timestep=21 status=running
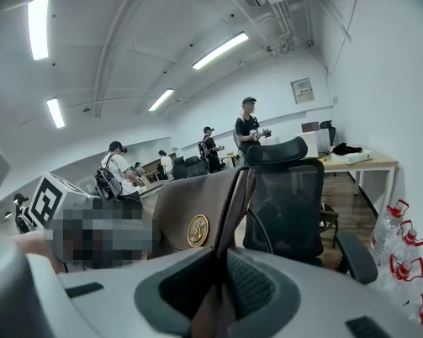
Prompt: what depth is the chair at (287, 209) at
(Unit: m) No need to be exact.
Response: 0.6 meters

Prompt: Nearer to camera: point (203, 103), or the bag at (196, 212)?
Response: the bag at (196, 212)

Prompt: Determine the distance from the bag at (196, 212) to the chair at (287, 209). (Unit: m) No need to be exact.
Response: 0.7 meters

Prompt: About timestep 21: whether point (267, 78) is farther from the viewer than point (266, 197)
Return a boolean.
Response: true

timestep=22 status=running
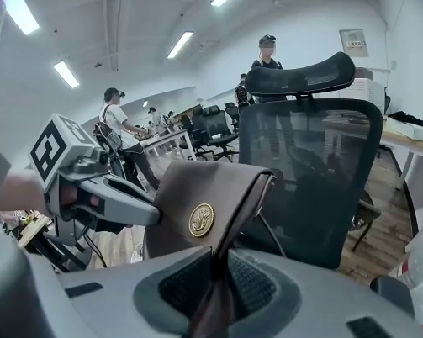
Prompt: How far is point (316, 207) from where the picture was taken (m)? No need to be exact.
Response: 0.3 meters

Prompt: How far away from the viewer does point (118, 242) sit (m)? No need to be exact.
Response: 1.2 meters

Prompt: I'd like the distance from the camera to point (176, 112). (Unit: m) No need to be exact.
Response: 4.9 meters

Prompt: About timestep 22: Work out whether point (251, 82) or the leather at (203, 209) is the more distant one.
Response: point (251, 82)

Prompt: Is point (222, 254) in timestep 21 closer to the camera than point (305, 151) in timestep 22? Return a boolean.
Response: true

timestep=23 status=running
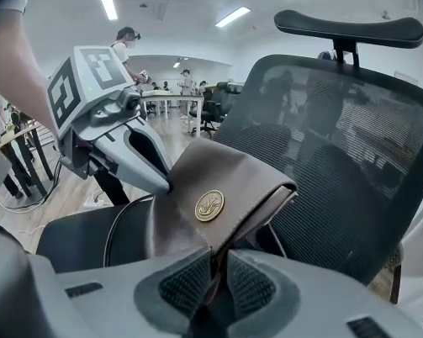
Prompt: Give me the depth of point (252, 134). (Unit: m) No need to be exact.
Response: 0.3 meters

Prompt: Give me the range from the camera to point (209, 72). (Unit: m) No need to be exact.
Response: 4.3 meters

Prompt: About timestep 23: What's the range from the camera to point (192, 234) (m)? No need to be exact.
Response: 0.1 meters

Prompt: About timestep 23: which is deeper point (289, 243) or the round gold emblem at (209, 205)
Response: point (289, 243)

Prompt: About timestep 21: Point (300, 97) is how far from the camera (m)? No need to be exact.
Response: 2.4 meters

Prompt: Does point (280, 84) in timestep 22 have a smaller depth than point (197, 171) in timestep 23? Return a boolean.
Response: false

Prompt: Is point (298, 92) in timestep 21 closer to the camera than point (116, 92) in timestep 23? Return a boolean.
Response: false

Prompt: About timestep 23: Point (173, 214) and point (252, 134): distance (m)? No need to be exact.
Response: 0.2 meters

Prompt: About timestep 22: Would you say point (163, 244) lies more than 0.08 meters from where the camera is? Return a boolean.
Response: true

